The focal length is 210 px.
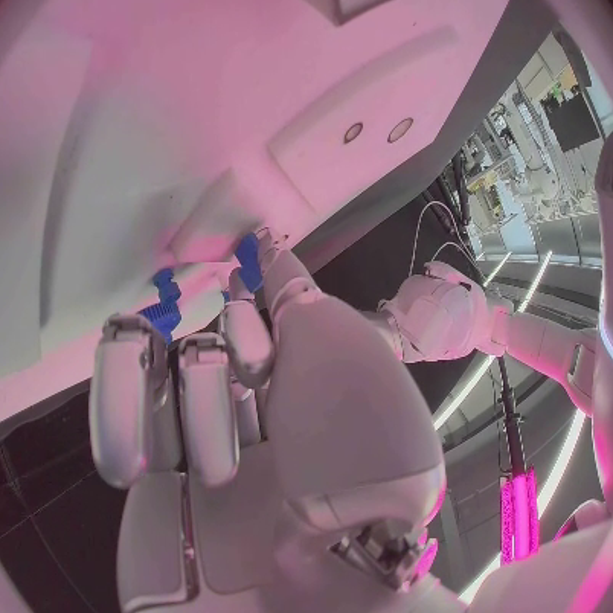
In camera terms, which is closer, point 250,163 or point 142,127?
point 142,127

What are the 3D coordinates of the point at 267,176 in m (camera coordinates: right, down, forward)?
(-0.020, -0.056, 0.101)

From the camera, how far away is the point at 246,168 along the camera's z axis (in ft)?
0.283

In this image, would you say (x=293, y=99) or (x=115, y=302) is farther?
(x=115, y=302)

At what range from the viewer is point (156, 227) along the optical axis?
0.249 ft

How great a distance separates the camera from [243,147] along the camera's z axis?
0.075 m

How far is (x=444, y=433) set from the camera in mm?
2649

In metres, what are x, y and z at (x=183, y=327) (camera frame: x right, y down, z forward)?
(-0.159, 0.021, 0.237)

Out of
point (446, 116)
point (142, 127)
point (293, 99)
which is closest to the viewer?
point (142, 127)

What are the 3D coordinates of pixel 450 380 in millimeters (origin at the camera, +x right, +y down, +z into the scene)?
(1021, 405, 1215)

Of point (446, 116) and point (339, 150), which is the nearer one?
point (339, 150)

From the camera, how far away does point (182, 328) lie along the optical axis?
9.36 inches

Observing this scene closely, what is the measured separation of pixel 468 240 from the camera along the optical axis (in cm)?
57.8

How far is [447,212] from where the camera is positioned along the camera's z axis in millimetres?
594

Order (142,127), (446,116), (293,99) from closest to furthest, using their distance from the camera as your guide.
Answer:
(142,127) < (293,99) < (446,116)

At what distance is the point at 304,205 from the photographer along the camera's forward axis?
0.522 ft

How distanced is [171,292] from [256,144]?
8.4 centimetres

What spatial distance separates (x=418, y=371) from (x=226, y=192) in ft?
4.450

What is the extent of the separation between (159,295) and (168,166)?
74mm

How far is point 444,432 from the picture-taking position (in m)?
2.655

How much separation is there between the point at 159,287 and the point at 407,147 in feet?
0.739

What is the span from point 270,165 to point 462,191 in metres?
0.708

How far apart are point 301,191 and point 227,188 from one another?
0.177ft
